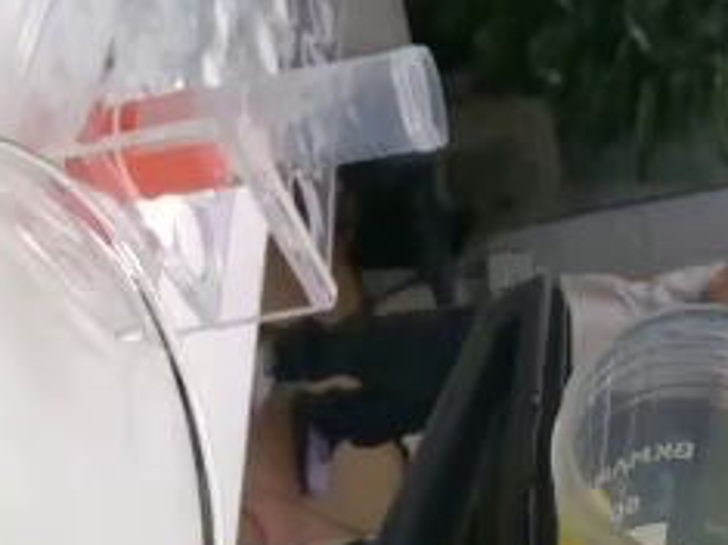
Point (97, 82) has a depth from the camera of thirty-six centimetres.
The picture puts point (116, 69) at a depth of thirty-seven centimetres.
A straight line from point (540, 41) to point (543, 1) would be eleven centimetres long.
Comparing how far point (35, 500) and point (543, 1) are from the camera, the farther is point (543, 1).
